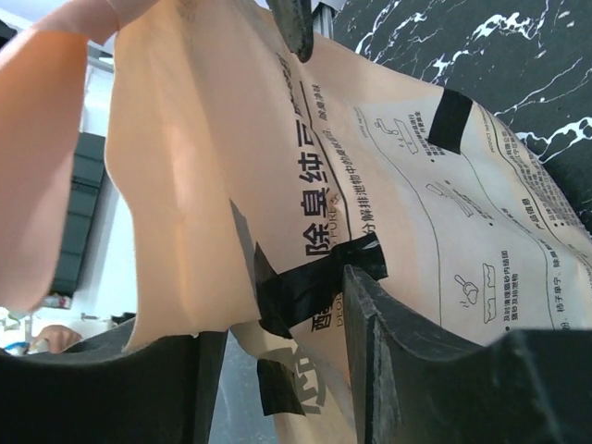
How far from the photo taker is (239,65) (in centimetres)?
13.6

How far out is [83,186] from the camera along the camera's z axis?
2.319 meters

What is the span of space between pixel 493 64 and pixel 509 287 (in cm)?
23.5

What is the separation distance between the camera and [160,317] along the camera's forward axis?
8.4 centimetres

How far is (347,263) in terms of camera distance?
145 millimetres

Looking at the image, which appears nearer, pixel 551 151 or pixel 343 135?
pixel 343 135

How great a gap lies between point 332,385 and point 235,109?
10.0cm

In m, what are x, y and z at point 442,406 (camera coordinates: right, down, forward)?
(0.019, 0.024, 0.051)

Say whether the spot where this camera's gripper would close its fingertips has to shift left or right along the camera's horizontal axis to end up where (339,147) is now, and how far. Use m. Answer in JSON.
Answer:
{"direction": "right", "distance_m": 0.022}

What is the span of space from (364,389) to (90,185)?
2.565 meters

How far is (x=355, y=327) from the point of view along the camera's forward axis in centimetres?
10.7

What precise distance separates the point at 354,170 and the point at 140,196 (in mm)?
95

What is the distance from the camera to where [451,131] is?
8.15 inches

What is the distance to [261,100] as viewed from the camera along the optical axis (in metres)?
0.139

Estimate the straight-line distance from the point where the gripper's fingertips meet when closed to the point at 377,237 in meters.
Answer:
0.037

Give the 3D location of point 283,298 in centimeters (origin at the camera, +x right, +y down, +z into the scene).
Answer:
(-0.4, 2.5, 13.2)

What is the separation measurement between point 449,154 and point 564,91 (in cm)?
13.4

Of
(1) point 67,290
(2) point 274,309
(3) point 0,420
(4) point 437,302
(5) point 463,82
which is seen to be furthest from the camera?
(1) point 67,290

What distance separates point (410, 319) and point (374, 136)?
12.1 cm

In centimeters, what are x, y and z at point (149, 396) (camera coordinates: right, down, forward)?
(-2.5, 3.0, 6.9)

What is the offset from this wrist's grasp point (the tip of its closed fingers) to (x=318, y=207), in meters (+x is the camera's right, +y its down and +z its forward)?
(0.012, -0.024, -0.006)

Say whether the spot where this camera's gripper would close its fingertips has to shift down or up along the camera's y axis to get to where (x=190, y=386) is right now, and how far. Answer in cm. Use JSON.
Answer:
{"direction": "down", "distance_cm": 1.9}

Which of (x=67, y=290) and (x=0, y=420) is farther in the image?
(x=67, y=290)

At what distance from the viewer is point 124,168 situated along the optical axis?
90 millimetres

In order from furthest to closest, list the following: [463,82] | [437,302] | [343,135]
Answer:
[463,82], [343,135], [437,302]

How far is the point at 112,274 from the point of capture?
7.366 ft

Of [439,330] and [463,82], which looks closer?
[439,330]
